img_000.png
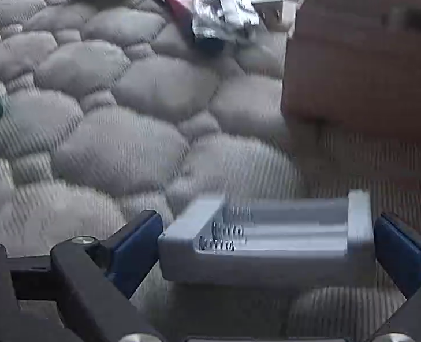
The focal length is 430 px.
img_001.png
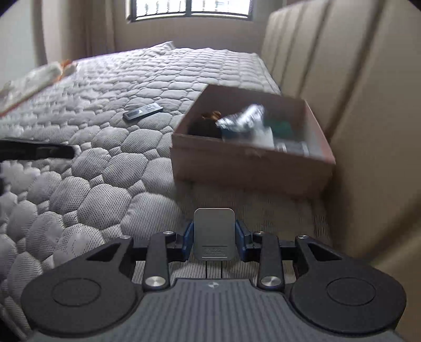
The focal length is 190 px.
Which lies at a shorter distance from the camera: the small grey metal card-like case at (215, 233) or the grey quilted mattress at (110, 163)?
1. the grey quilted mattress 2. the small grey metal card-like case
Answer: 2. the small grey metal card-like case
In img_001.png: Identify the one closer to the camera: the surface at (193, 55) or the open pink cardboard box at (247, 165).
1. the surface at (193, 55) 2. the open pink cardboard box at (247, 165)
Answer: 2. the open pink cardboard box at (247, 165)
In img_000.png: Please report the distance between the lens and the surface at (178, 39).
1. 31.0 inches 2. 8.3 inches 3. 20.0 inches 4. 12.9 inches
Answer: 4. 12.9 inches
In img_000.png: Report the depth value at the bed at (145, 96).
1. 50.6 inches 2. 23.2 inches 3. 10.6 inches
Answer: 3. 10.6 inches
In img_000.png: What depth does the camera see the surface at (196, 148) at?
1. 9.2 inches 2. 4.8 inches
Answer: 1. 9.2 inches
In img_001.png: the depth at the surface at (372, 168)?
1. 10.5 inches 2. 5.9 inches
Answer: 2. 5.9 inches
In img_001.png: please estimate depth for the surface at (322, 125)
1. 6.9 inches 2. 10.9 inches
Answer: 2. 10.9 inches
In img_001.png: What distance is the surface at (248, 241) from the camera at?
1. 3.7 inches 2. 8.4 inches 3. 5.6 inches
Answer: 1. 3.7 inches
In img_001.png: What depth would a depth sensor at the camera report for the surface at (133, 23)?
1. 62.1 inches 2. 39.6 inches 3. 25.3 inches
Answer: 1. 62.1 inches
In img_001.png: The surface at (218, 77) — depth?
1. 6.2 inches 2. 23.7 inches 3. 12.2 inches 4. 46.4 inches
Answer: 2. 23.7 inches
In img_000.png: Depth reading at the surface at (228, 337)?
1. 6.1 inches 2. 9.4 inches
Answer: 1. 6.1 inches
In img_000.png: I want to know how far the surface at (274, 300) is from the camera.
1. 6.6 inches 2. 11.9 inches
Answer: 1. 6.6 inches
